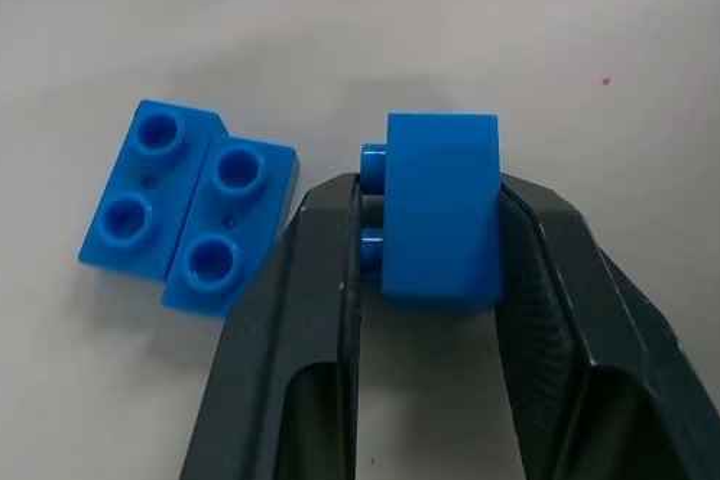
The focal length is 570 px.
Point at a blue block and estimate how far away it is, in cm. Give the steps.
Position in the image: (441, 208)
Edges: (431, 113), (431, 301)
Size in pixels = 301 − 113 = 188 px
Physical size ≈ 3.0 cm
Depth = focal length × physical size / size in pixels = 570 × 3.0 / 188 = 9.1 cm
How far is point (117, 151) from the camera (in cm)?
11.6
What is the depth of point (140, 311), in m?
0.104
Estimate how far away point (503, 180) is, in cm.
9.2
